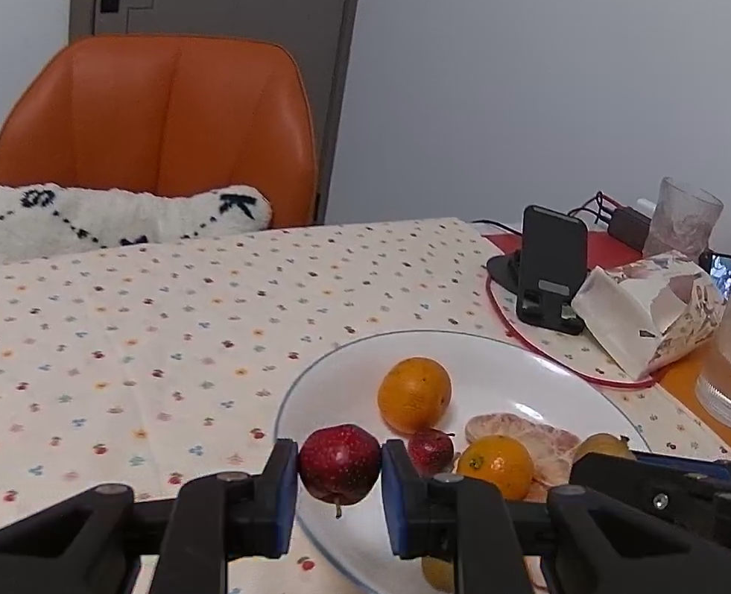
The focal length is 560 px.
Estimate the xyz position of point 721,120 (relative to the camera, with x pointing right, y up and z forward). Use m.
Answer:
(0.589, 0.296, 0.745)

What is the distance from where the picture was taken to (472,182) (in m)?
1.319

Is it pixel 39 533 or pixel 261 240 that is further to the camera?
pixel 261 240

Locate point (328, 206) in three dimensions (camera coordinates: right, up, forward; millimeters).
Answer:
(-129, 324, 1961)

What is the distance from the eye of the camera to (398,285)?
471 mm

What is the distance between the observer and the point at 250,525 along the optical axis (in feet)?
0.323

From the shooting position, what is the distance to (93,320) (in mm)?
362

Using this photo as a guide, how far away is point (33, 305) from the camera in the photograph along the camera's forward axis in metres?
0.364

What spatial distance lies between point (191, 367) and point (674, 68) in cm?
91.7

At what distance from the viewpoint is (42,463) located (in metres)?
0.245

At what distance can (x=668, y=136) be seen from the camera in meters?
0.844

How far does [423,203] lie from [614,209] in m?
0.824

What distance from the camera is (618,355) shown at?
416mm

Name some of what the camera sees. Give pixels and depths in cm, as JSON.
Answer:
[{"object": "round red fruit", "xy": [339, 465], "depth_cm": 14.2}]

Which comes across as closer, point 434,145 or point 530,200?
point 530,200

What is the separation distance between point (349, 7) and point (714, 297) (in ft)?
5.186

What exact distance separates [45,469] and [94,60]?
672mm

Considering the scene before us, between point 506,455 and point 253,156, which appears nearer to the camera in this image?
point 506,455
